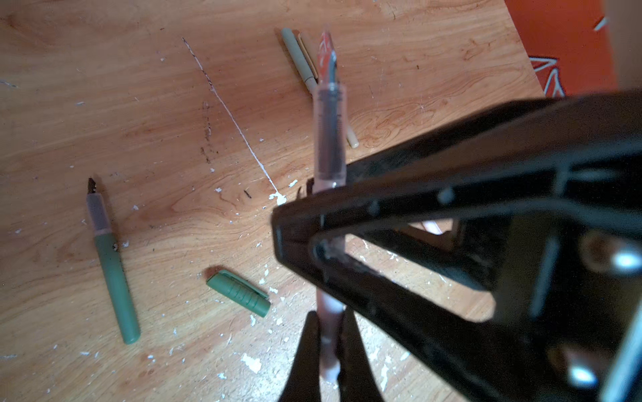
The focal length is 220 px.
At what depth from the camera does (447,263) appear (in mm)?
92

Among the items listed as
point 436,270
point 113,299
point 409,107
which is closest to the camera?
point 436,270

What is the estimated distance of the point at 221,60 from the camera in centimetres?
23.1

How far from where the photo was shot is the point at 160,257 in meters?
0.189

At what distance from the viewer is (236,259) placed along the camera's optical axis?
0.685ft

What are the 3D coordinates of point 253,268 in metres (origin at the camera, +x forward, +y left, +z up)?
(0.212, 0.069, -0.066)

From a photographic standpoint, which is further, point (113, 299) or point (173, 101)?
point (173, 101)

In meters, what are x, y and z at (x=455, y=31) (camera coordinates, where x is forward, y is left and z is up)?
(0.370, -0.212, 0.249)

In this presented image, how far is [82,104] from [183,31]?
4.24 inches

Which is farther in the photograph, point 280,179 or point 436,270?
point 280,179

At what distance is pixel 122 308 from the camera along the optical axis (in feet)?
0.556

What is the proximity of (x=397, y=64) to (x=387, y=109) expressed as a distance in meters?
0.070

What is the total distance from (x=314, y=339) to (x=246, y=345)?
0.163 m

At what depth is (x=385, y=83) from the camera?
30.1 centimetres

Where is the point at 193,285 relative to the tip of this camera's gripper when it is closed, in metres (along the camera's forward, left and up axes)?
(0.100, 0.114, -0.023)

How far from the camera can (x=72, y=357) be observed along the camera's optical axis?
16.3 cm

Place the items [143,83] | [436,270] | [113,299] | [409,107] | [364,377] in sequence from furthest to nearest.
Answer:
[409,107], [143,83], [113,299], [436,270], [364,377]

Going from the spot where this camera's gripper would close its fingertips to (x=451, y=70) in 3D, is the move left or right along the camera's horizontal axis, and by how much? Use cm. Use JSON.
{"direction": "right", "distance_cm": 19.6}

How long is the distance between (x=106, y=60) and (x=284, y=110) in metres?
0.157

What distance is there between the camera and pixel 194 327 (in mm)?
190

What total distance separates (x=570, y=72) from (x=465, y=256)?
0.626m

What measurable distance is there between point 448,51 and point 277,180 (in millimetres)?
337

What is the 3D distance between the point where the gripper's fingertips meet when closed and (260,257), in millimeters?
137

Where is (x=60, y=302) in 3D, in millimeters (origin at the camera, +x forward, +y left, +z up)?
(165, 195, -75)

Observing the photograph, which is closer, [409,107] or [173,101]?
[173,101]

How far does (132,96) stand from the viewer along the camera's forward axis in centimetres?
19.9

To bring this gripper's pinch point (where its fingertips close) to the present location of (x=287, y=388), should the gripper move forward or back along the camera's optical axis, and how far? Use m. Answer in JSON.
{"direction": "back", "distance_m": 0.031}
